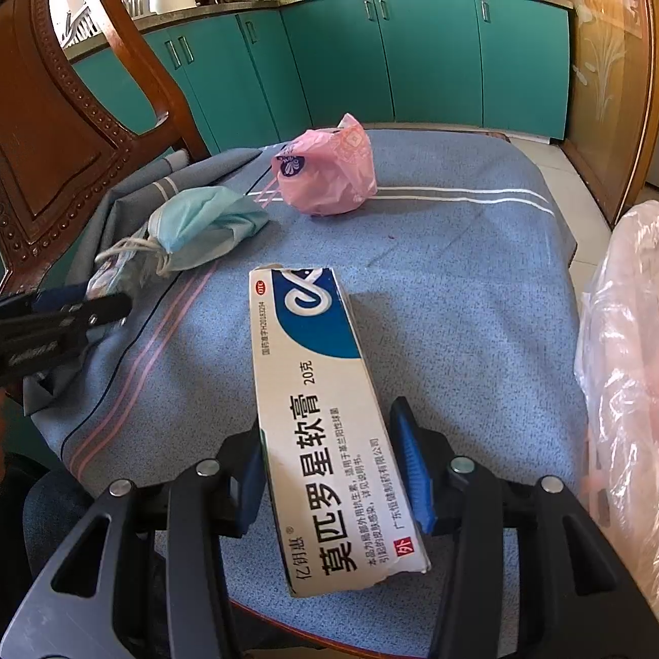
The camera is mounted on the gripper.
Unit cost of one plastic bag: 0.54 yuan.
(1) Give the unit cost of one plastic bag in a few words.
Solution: 0.54 yuan
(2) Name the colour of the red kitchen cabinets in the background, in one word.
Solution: Teal, not red.
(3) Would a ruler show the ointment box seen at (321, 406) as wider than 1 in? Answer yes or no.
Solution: yes
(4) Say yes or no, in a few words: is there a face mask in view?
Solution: Yes, there is one.
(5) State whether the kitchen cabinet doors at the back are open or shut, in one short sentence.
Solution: The cabinet doors are shut.
